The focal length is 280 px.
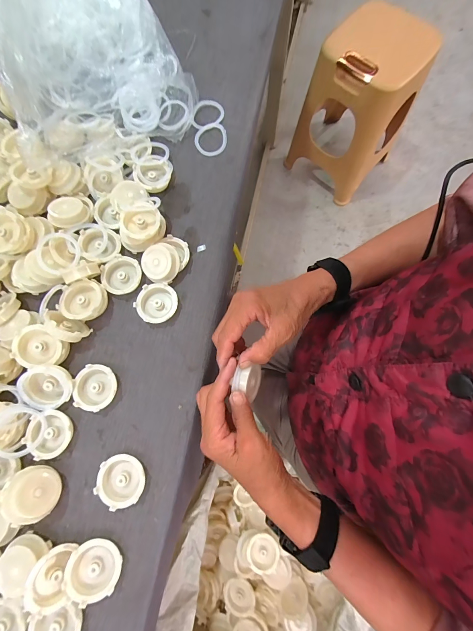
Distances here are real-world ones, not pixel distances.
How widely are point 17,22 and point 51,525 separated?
742 millimetres

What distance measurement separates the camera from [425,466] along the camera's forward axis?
0.607 ft

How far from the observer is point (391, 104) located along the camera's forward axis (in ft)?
2.961

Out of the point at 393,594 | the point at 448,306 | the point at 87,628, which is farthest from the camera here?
the point at 87,628

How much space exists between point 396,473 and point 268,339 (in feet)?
0.504

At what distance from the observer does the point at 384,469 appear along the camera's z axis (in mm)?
219

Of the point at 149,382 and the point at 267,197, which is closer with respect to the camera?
the point at 149,382

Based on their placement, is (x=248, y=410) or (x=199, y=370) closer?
(x=248, y=410)

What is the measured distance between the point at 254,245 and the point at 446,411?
109.5 centimetres

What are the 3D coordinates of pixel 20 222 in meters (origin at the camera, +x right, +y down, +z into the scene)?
(-0.302, -0.130, 0.391)

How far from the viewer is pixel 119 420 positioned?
375 mm

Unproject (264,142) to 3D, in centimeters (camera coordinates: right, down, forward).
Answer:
(12.6, -78.2, 126.1)

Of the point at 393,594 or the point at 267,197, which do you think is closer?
the point at 393,594

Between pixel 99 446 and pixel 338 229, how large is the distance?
1.205m

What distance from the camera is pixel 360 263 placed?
32.6 cm

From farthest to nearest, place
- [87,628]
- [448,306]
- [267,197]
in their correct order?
1. [267,197]
2. [87,628]
3. [448,306]

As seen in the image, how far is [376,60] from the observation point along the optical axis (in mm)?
1013

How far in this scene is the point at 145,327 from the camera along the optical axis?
1.327ft

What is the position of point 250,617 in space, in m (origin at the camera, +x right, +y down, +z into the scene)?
(0.026, 0.546, 0.505)

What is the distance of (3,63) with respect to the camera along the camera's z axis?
0.377 m

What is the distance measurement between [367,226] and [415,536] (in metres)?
1.247

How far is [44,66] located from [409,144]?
147.2 cm

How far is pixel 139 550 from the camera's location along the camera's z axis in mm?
337
